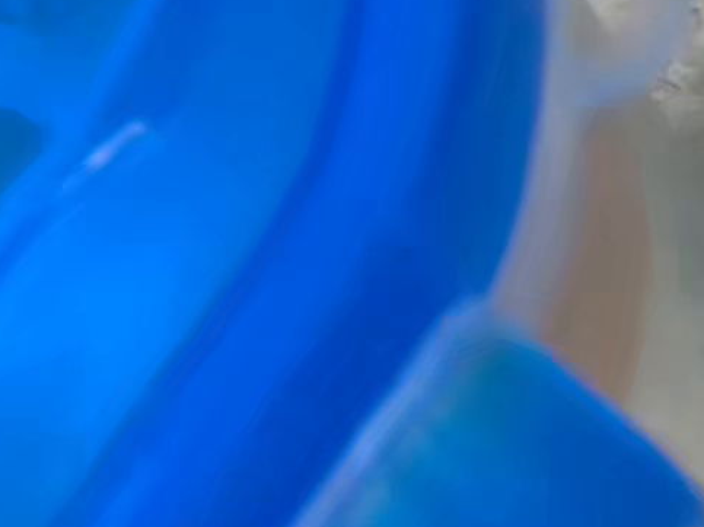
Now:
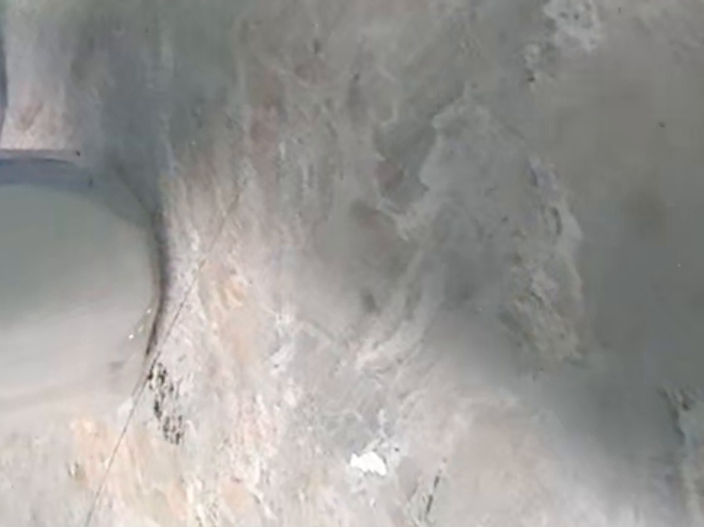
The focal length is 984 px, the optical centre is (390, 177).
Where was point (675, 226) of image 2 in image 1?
out of view
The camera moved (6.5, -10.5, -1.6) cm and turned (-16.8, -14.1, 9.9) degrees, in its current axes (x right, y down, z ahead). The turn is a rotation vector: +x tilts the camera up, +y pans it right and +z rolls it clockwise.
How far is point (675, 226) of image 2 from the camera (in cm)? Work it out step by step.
Same point in image 1: out of view, so can't triangulate
Depth ≈ 15.9 cm
